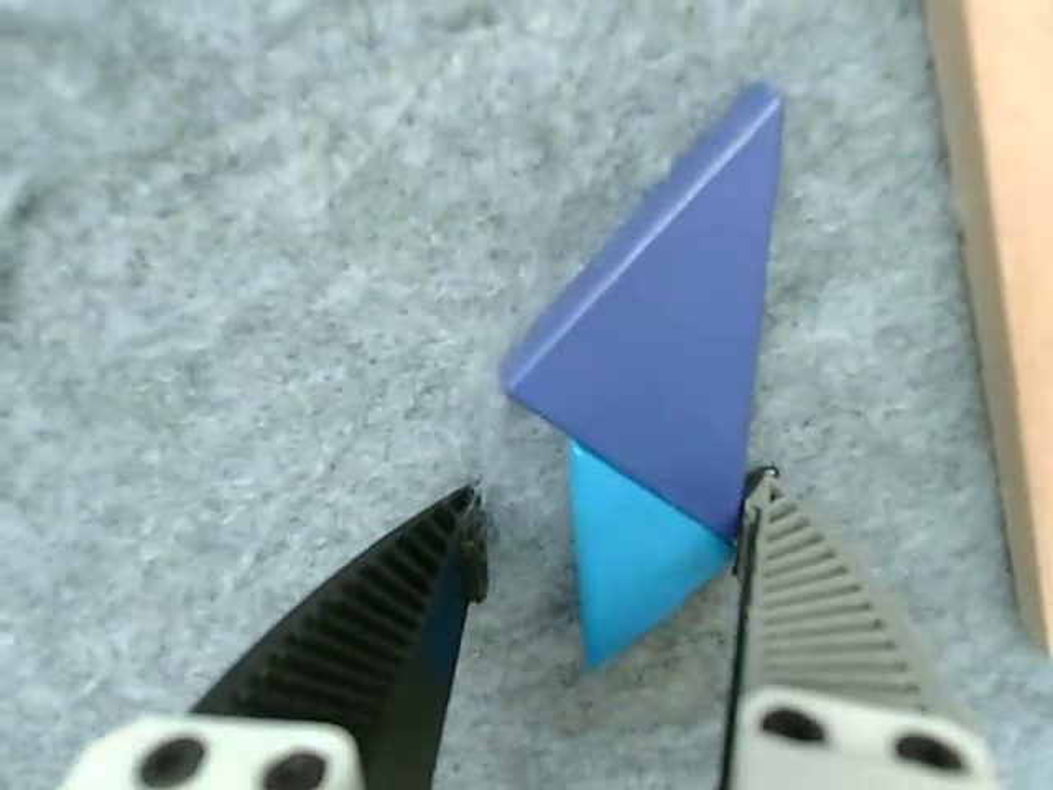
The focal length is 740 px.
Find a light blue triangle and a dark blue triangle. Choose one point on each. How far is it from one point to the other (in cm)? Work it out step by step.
Light blue triangle: pixel (634, 562), depth ≈ 11.3 cm
Dark blue triangle: pixel (667, 346), depth ≈ 9.4 cm
Offset in the image plane ≈ 3.2 cm
Depth offset = 11.3 − 9.4 = 1.9 cm
Distance = √(offset in the image plane² + depth offset²) = √(3.2² + 1.9²) = 3.7 cm
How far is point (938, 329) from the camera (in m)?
0.11
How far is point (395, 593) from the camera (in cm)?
10.1
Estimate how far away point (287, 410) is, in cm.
10.7
